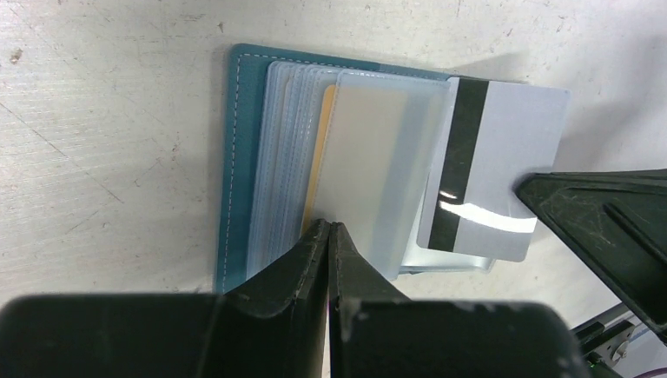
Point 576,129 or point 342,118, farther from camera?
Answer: point 576,129
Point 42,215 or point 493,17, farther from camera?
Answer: point 493,17
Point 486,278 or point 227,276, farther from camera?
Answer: point 486,278
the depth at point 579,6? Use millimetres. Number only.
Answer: 188
